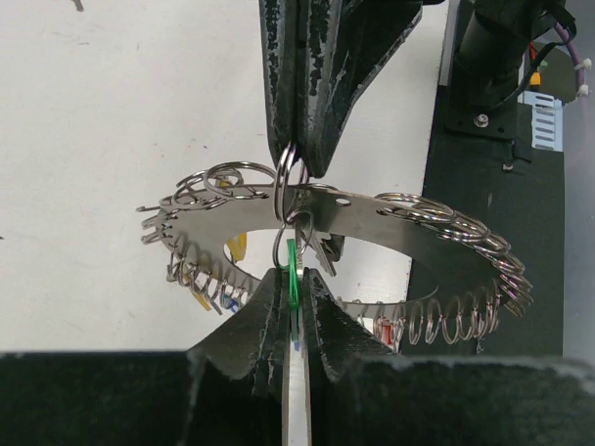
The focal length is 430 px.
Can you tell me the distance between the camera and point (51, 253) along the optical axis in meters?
0.40

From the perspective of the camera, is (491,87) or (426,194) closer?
(426,194)

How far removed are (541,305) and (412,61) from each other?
282 mm

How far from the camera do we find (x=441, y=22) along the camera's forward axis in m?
0.48

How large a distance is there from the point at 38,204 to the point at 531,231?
0.47m

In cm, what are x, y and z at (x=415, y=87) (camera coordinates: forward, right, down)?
(44.9, 12.5, -14.4)

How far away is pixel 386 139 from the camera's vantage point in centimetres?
42.4

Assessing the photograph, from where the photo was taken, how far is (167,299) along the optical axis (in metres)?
0.37

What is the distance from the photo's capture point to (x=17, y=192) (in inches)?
16.81

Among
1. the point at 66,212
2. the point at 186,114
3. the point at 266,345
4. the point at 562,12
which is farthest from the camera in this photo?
the point at 186,114

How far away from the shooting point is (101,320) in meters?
0.37

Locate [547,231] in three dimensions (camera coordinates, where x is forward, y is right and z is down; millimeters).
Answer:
(374, 223, 7)

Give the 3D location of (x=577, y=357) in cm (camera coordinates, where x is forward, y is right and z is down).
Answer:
(33.2, 22.4, 10.7)

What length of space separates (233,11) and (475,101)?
302mm

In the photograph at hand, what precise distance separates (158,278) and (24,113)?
260 mm

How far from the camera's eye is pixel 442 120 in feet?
1.41

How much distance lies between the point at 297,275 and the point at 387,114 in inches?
13.42

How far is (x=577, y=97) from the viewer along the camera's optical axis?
0.43 m

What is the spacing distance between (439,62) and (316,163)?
0.41m

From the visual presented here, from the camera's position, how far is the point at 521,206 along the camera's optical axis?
38.5 centimetres

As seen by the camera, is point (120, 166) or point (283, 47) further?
point (120, 166)

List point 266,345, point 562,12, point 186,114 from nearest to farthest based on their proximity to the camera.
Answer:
1. point 266,345
2. point 562,12
3. point 186,114

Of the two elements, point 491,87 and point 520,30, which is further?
point 491,87
